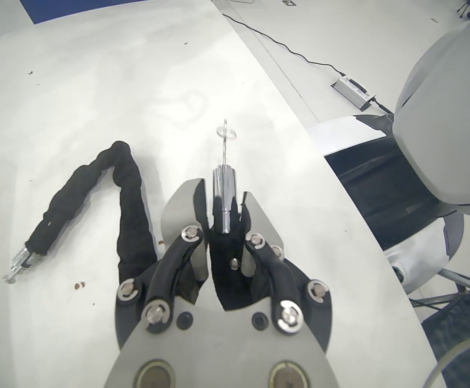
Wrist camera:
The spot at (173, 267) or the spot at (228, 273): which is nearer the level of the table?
spot at (228, 273)
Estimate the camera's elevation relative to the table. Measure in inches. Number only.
6.8
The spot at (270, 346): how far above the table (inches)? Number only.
4.4
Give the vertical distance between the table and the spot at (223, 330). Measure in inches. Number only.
4.2
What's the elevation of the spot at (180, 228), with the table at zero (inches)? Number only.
3.3
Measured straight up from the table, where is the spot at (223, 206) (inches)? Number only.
2.5
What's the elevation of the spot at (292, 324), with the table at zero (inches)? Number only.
4.3
